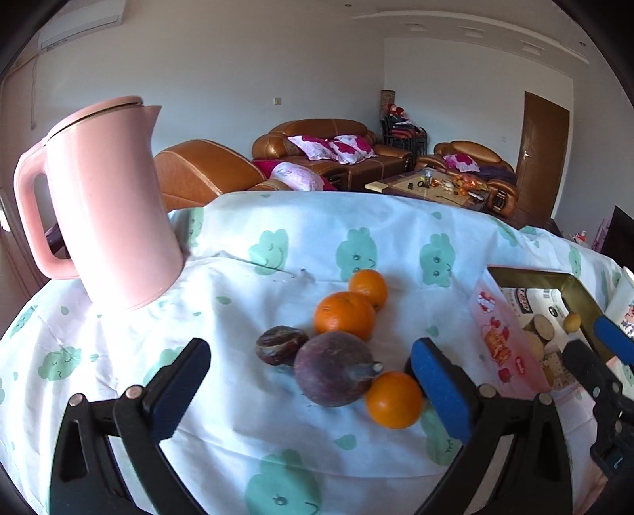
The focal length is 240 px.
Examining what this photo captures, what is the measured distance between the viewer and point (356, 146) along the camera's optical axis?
260.6 cm

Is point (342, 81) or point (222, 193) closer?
point (222, 193)

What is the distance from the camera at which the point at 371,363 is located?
127 mm

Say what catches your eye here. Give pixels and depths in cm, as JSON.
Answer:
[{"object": "purple fruit", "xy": [331, 369], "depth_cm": 12.6}]

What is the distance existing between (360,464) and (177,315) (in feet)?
0.640

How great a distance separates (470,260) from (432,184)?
1.786 metres

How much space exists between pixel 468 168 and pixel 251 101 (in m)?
2.857

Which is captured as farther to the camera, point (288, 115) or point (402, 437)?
point (288, 115)

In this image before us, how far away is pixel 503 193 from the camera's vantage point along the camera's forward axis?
7.426ft

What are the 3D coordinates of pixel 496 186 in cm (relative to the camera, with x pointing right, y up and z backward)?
(241.7, 109.2, -231.8)

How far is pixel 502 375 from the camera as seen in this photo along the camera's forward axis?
140 millimetres

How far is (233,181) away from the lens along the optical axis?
0.978 m

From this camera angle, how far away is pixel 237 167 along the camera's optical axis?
1013 millimetres

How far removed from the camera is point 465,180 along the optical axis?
1759 mm

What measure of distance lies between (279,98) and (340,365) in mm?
2941

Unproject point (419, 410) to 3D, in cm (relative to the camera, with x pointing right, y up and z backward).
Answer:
(6.5, -8.3, -11.6)

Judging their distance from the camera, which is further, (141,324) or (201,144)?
(201,144)

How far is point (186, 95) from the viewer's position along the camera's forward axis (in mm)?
1534
